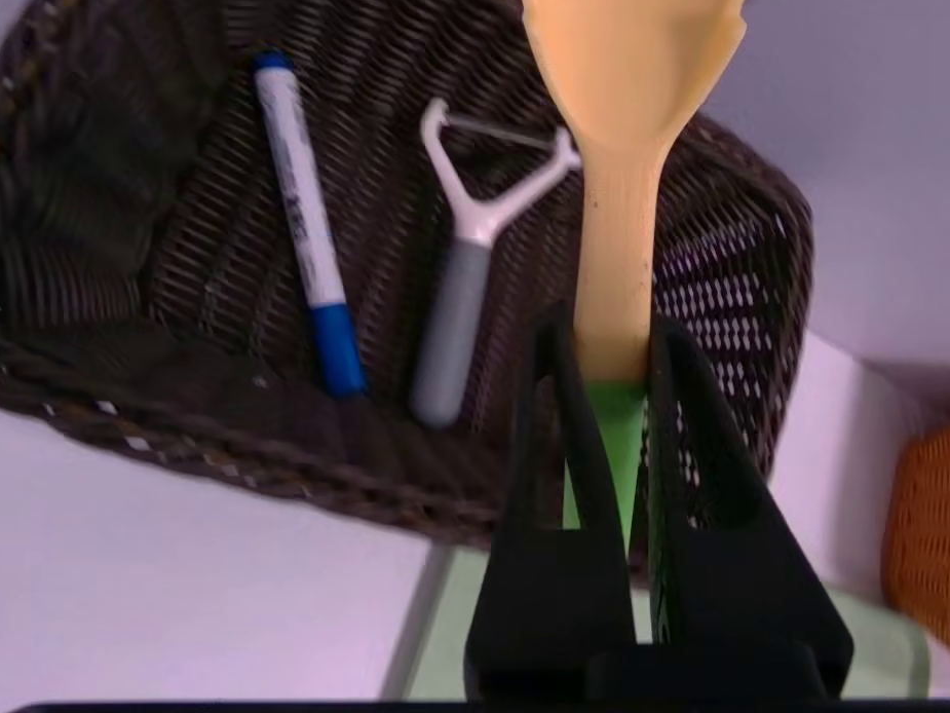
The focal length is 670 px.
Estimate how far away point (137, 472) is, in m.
0.27
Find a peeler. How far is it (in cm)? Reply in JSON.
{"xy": [458, 291], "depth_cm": 30.0}
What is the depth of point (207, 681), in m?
0.27
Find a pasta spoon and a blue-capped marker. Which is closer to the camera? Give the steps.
Pasta spoon: pixel (619, 211), depth ≈ 11.5 cm
Blue-capped marker: pixel (307, 211), depth ≈ 28.6 cm
Compare the depths: 11.5 < 28.6
Closer to the camera: pasta spoon
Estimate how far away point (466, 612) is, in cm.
32.3
